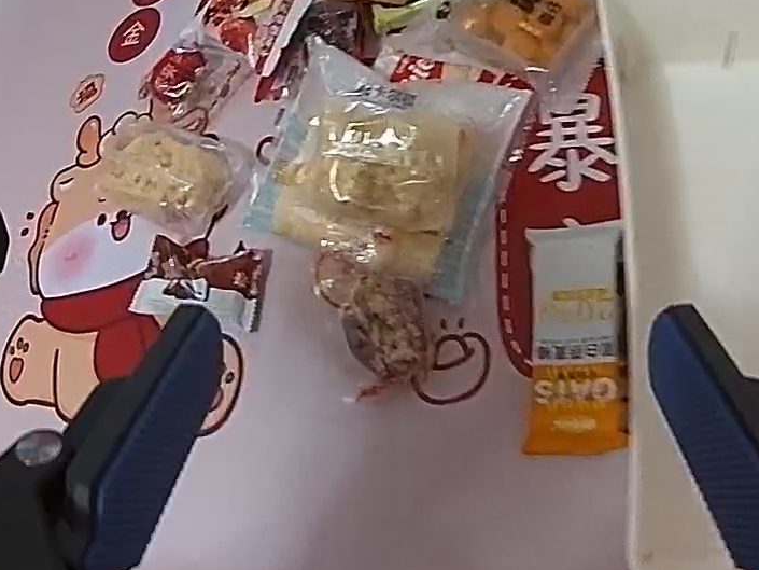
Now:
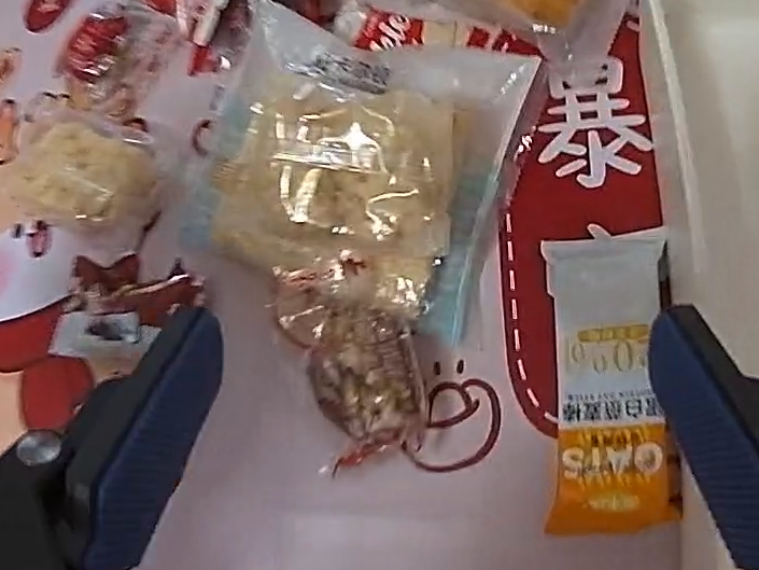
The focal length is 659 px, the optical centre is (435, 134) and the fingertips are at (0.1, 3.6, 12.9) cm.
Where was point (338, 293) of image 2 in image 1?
[369, 261]
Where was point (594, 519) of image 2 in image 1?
[561, 440]
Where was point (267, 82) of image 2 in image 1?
[321, 103]
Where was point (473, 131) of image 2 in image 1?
[477, 145]
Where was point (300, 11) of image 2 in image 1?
[348, 52]
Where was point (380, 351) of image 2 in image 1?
[399, 302]
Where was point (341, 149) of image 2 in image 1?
[377, 147]
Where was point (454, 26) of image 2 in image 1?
[468, 68]
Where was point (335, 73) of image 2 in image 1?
[374, 97]
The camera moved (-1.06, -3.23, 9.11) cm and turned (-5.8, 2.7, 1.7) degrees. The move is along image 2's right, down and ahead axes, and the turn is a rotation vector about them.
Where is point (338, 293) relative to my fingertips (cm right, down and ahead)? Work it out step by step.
In image 1: (369, 261)
Lens distortion: small
With the camera's turn undone = (369, 261) rotated by (5.8, -2.7, -1.7) degrees = (341, 196)
Parallax in y = 196 − 293 = -97 px
Pixels from centre = 196 − 134 = 62 px
Depth = (focal length × move down − pixels from centre × move ahead) / parallax = (659 × (-3.23) − 62 × 9.11) / (-97) = (-2128.57 − 564.82) / (-97) = -2693.39 / (-97) = 27.8 cm
Right of the camera ≈ -4.2 cm
Down from the camera ≈ 6.9 cm
From the fingertips = (right, down, depth) − fingertips = (-4.2, 6.9, 27.8) − (0.1, 3.6, 12.9) = (-4.3, 3.3, 14.9) cm
Between the fingers? no
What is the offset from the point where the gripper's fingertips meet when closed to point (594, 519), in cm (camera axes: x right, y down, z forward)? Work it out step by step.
In image 1: (561, 440)
Lens distortion: too large to triangulate
Depth ≈ 21.5 cm
Right of the camera ≈ 6.1 cm
Down from the camera ≈ 14.7 cm
From the fingertips = (right, down, depth) − fingertips = (6.1, 14.7, 21.5) − (0.1, 3.6, 12.9) = (6.0, 11.1, 8.6) cm
Between the fingers? no
